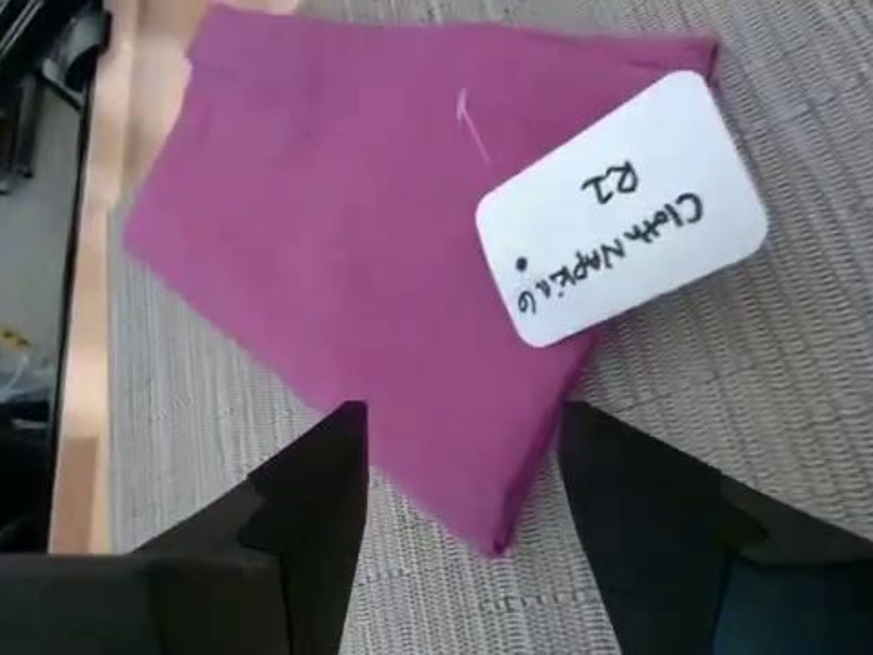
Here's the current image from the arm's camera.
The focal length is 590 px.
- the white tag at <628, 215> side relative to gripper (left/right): right
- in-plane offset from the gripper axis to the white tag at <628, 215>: 1.1 in to the right and 1.5 in up
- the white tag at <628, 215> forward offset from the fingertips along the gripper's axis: 0.5 in
